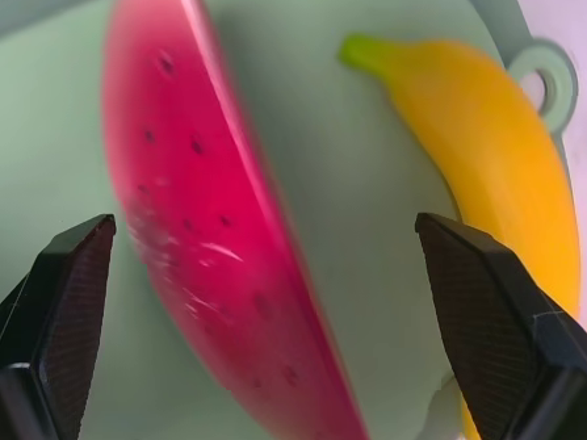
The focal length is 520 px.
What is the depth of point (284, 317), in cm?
10.5
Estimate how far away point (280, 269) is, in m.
0.10
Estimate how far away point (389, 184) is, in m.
0.17
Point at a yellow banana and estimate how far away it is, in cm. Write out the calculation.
Location: (469, 114)
Edges: (449, 186), (539, 118)
Span in the image = √((539 − 449)² + (186 − 118)²) = 113 px
Actual span ≈ 3.5 cm
Distance from the camera = focal length × actual span / span in the image = 520 × 3.5 / 113 = 16.1 cm
